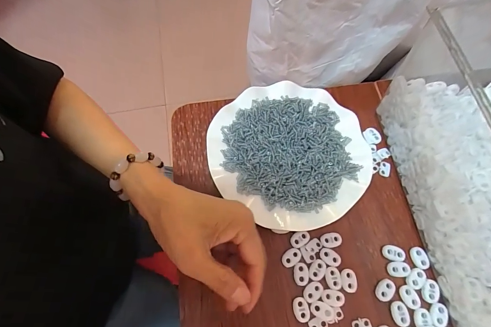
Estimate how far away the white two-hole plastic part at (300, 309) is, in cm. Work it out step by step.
Edges: (297, 296), (304, 323)
Real span: about 2.7 cm
Apparent span = sqrt((304 - 297)^2 + (323 - 296)^2) = 28 px
Focal length: about 270 px
Distance from the camera = focal length * real span / apparent span = 270 * 2.7 / 28 = 26.0 cm
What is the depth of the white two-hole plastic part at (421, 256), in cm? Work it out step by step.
Edges: (413, 247), (425, 269)
Real span: about 2.7 cm
Apparent span = sqrt((425 - 413)^2 + (269 - 247)^2) = 25 px
Distance from the camera = focal length * real span / apparent span = 270 * 2.7 / 25 = 29.2 cm
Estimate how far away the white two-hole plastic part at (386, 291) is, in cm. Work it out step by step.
Edges: (385, 278), (385, 302)
Real span: about 2.4 cm
Apparent span = 302 - 278 = 24 px
Distance from the camera = focal length * real span / apparent span = 270 * 2.4 / 24 = 27.0 cm
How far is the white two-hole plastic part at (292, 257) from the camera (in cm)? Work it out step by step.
Edges: (282, 264), (299, 250)
Real span: about 2.4 cm
Apparent span = sqrt((299 - 282)^2 + (264 - 250)^2) = 22 px
Distance from the camera = focal length * real span / apparent span = 270 * 2.4 / 22 = 29.5 cm
